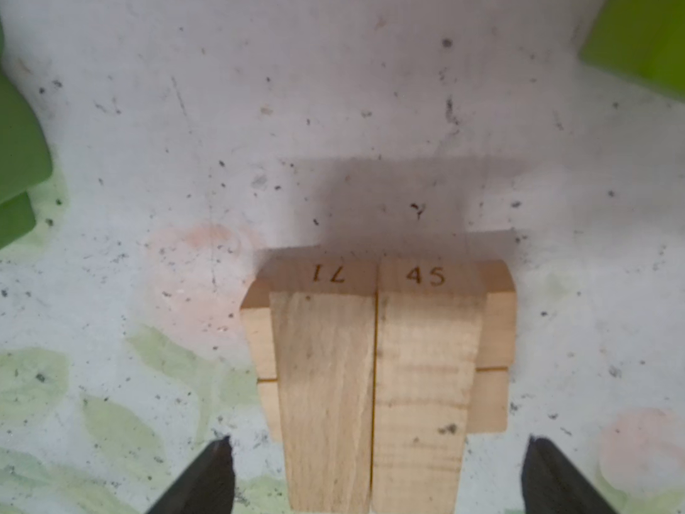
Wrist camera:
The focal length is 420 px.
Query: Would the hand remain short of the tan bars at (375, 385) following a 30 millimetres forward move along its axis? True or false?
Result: False
